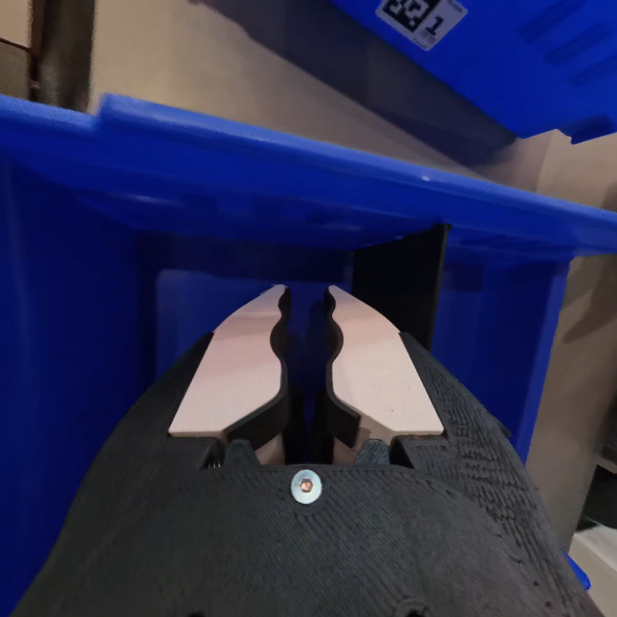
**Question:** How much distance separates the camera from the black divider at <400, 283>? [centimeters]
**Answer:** 13.0

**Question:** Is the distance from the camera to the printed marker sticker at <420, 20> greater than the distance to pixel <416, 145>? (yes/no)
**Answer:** No

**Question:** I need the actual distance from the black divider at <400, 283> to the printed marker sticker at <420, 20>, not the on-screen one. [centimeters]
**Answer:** 15.0

